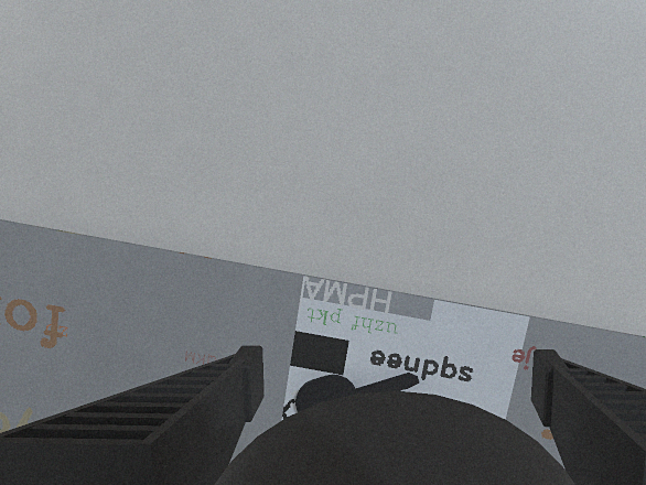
What distance separates the key from the camera? (Unit: centimetres) Leave out the unit. -> 27.6
Tell me the sideways distance I'd have to cover to line up with the key. (Unit: centimetres) Leave out the unit. Count left as positive. -> +2.2
lateral/vertical alignment correction for the spot at (493, 96)
(Unit: centimetres) Leave out the unit. Use signs: + is left and down. -> (-3.7, -7.6)
How much reach is still needed along the approach axis to get level with the spot at (493, 96)? (Unit: centimetres) Leave out the unit. -> 10.4
